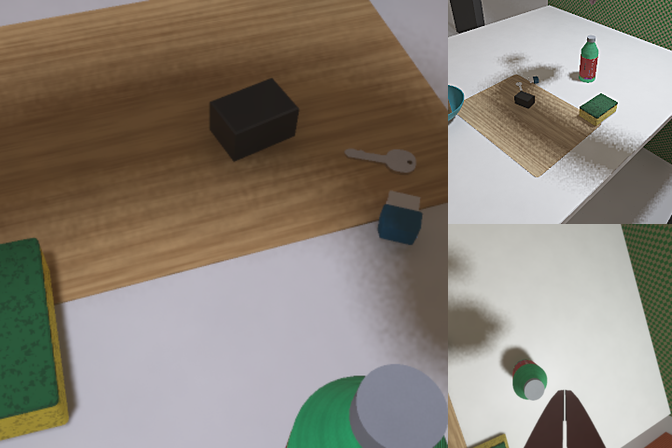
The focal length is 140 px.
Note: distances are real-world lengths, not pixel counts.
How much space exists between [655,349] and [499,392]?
0.528 meters

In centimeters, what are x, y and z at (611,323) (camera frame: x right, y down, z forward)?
(17.0, -4.3, 46.4)

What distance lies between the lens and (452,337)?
326mm

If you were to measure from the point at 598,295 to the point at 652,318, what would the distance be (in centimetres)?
21.4

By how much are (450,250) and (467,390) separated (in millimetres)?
327

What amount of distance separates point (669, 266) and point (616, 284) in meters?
0.148

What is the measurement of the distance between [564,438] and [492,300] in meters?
0.414

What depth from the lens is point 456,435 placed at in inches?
12.38

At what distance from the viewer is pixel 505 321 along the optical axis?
36.2cm

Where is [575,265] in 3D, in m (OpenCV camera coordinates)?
(0.047, -0.219, 0.436)

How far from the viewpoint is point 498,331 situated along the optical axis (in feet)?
1.167

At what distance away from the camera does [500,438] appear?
12.93 inches

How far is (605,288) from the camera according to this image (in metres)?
0.465

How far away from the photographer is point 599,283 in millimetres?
460

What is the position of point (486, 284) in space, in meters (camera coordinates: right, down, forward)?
(-0.181, -0.128, 0.355)

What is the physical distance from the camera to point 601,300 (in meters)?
0.457

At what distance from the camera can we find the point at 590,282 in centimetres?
45.0
